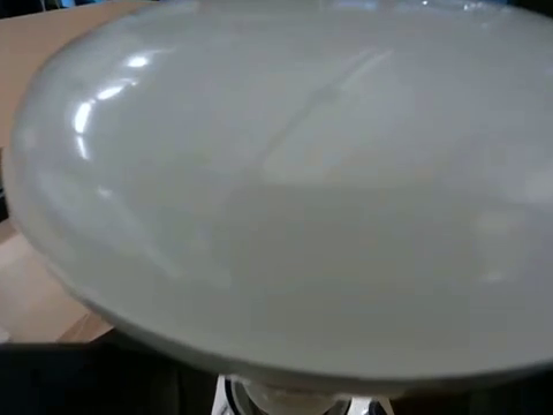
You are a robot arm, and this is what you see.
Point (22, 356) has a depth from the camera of 0.035 m.
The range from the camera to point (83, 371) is 0.034 m.
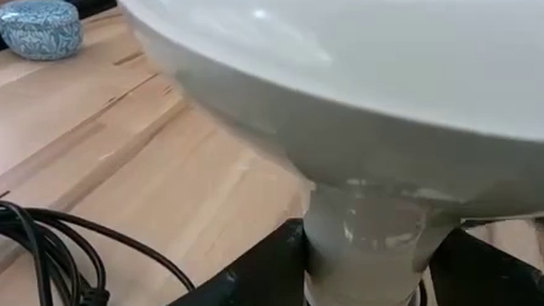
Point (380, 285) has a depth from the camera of 0.085 m.
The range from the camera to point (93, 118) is 0.307 m.
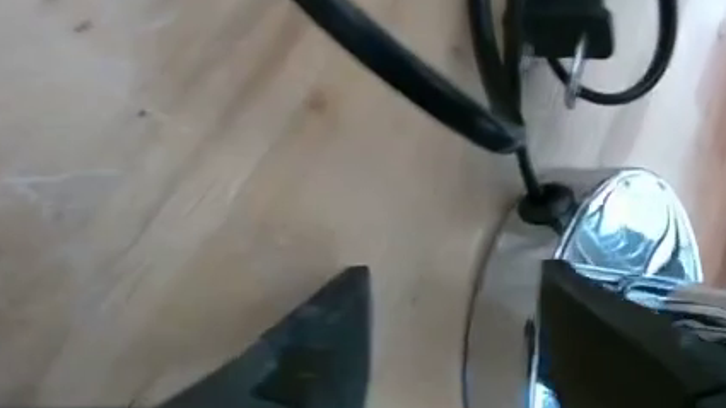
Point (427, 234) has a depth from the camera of 0.127 m.
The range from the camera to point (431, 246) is 0.128 m.
